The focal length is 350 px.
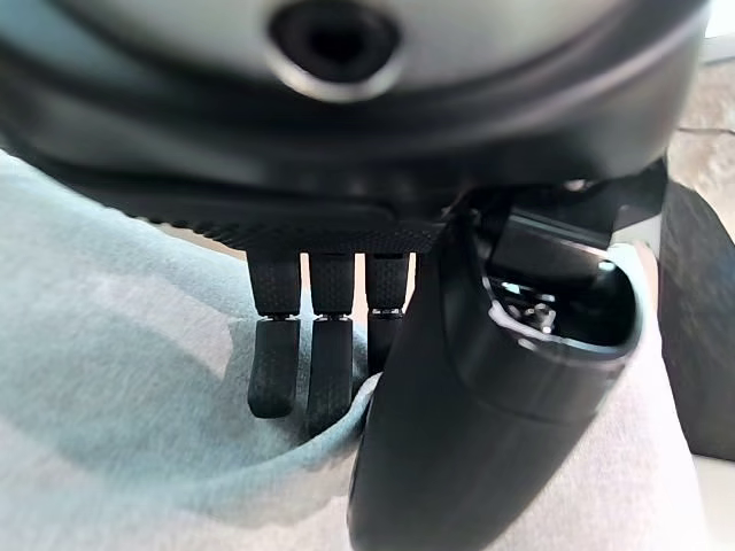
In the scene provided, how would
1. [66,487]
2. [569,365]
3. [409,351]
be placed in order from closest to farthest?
1. [569,365]
2. [409,351]
3. [66,487]

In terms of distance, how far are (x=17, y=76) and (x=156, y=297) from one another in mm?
130

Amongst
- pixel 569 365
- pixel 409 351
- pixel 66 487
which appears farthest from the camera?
pixel 66 487

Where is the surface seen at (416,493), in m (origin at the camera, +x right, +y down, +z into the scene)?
(0.008, 0.049, 0.085)

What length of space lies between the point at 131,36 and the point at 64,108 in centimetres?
1.5

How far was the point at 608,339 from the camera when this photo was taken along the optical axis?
64mm

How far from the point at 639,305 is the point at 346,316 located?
0.317ft

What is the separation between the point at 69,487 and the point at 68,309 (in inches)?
2.80

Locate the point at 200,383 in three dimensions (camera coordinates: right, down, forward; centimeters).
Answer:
(-7.5, 3.9, 14.2)

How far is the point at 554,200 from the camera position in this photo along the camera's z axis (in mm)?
65

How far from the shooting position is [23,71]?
0.139 feet

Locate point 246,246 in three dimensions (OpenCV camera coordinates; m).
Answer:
(-0.035, -0.011, 0.089)

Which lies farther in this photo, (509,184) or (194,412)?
(194,412)

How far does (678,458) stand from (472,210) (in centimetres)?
15.9

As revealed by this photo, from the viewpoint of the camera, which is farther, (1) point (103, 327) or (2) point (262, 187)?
(1) point (103, 327)

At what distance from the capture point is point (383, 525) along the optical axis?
3.73 inches

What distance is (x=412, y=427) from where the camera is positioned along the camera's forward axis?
3.12 inches

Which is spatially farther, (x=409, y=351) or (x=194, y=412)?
(x=194, y=412)

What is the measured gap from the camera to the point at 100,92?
0.148ft

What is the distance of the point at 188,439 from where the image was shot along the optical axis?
133 mm

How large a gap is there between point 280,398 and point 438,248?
9.0 cm

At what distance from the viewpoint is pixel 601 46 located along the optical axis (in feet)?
0.145

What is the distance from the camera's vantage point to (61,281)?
0.498 ft
